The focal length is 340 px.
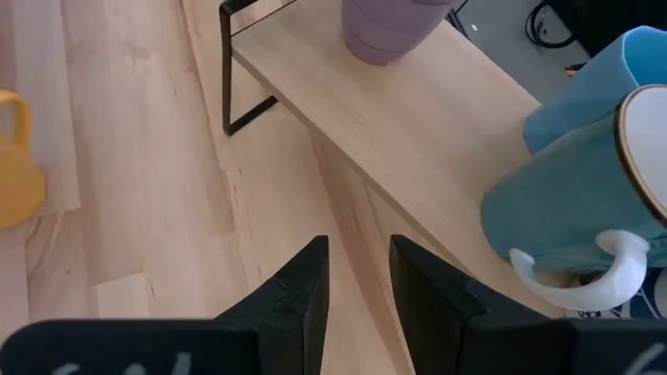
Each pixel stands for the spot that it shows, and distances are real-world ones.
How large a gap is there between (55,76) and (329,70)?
1.056 ft

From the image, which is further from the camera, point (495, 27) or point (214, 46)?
point (495, 27)

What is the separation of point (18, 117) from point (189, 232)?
179 mm

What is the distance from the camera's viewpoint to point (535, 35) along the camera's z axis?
2025mm

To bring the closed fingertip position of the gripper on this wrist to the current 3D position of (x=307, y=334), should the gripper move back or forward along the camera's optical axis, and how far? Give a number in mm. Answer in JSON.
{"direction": "back", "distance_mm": 47}

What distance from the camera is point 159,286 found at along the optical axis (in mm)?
326

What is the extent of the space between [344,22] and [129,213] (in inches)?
11.04

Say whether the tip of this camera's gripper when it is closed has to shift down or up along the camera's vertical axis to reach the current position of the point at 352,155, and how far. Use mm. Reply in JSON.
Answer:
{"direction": "up", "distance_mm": 45}

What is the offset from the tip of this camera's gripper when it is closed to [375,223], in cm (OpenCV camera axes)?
(4.4, 2.2, 30.0)

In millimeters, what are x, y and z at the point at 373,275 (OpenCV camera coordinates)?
(49, 98, 384)

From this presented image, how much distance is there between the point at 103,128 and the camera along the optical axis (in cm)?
36.7

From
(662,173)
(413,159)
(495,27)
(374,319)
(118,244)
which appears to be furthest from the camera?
(495,27)

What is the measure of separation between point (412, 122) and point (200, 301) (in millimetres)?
263

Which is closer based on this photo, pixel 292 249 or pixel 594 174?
pixel 594 174

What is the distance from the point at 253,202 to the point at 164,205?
0.304ft

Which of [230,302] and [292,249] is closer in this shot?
[230,302]

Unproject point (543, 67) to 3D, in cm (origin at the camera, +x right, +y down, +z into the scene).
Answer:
(124.9, -72.1, 196.1)

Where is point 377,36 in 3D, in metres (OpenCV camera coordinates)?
(0.038, -0.124, 0.271)

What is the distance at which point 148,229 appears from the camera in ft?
1.12

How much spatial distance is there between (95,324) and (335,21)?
0.32 m

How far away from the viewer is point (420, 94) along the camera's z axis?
30.2cm

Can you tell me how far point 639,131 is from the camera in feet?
0.54

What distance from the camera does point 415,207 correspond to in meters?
0.26

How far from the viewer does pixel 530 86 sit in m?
1.87

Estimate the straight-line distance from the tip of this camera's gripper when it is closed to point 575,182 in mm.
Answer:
152

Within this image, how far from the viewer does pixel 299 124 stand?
432 millimetres

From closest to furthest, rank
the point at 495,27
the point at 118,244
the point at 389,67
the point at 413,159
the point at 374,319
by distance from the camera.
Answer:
the point at 413,159
the point at 389,67
the point at 118,244
the point at 374,319
the point at 495,27
